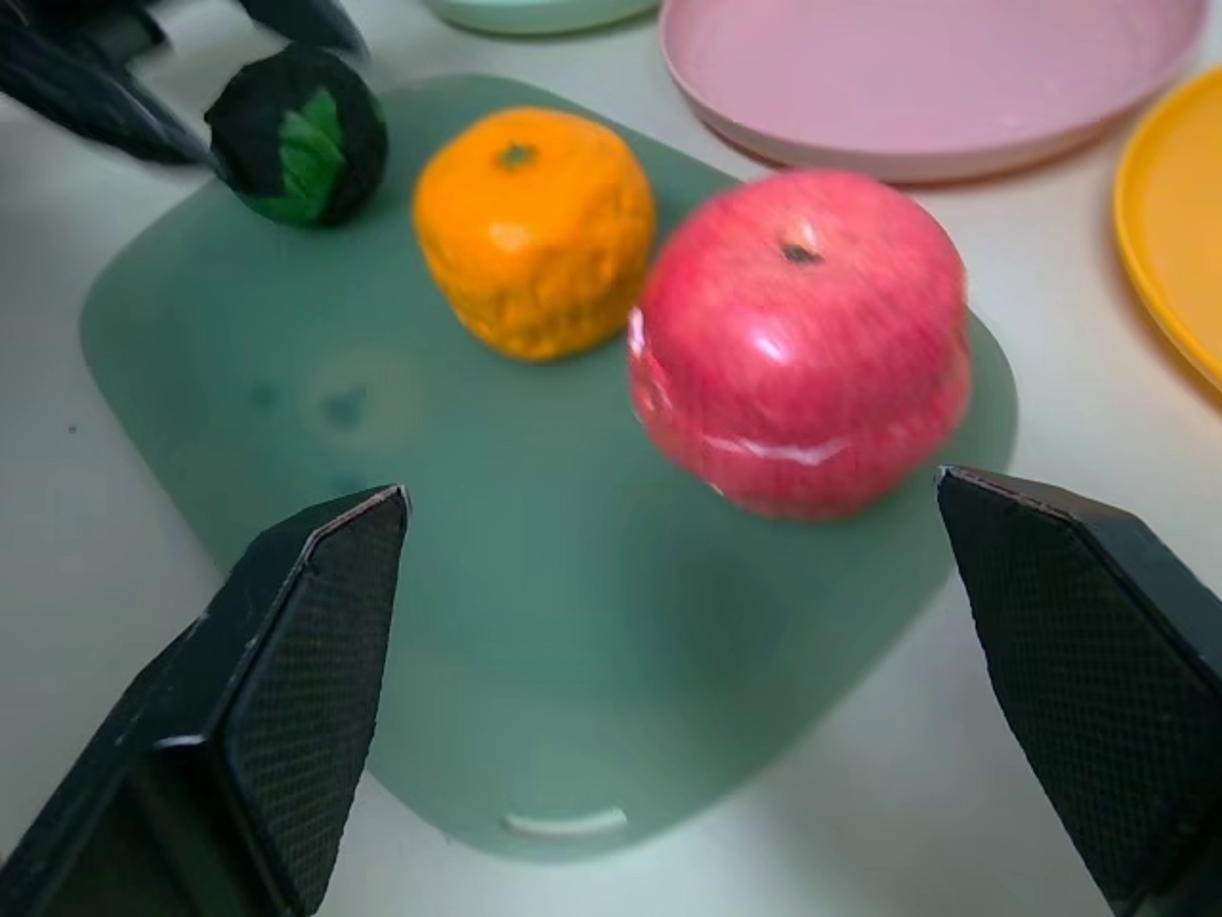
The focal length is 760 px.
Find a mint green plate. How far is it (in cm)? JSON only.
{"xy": [617, 640], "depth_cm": 18.0}
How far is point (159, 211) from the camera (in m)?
0.321
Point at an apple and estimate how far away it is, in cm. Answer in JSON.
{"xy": [799, 362], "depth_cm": 14.5}
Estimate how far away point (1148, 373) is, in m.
0.201
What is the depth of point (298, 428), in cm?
23.5
